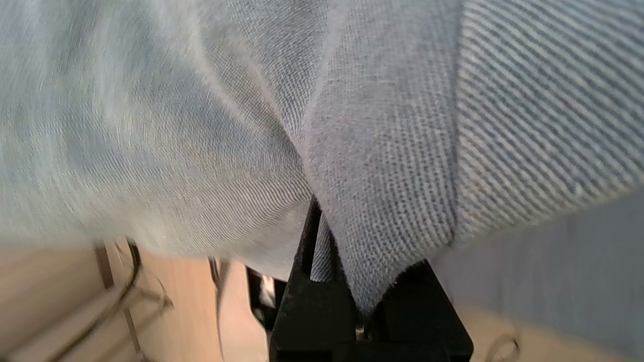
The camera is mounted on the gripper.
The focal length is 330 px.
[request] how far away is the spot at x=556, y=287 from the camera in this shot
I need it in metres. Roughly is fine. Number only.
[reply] 0.20
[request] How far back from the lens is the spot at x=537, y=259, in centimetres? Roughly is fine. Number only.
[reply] 20
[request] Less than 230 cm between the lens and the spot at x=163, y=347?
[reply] yes
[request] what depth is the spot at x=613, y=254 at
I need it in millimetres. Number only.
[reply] 180
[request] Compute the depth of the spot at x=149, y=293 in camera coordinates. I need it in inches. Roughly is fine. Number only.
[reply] 57
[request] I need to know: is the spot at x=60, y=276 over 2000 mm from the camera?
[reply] no
